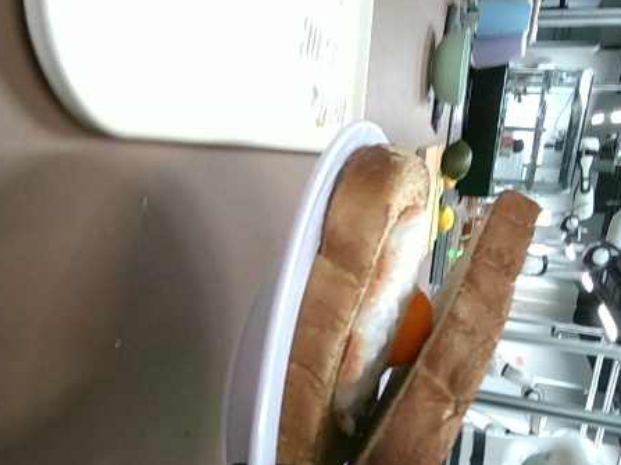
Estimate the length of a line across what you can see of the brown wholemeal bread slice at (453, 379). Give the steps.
True size ≈ 2.1 cm
Edge pixels: (416, 361), (476, 391)
Size in pixels = sqrt((476 - 416)^2 + (391 - 361)^2) = 67 px
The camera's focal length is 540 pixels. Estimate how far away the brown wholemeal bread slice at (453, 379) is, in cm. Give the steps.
Depth = focal length * true size / size in pixels = 540 * 2.1 / 67 = 16.9 cm
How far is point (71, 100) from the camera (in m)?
0.163
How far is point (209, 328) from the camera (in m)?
0.286
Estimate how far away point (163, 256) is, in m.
0.234
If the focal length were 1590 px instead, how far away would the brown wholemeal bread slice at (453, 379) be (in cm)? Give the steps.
Depth = focal length * true size / size in pixels = 1590 * 2.1 / 67 = 49.8 cm
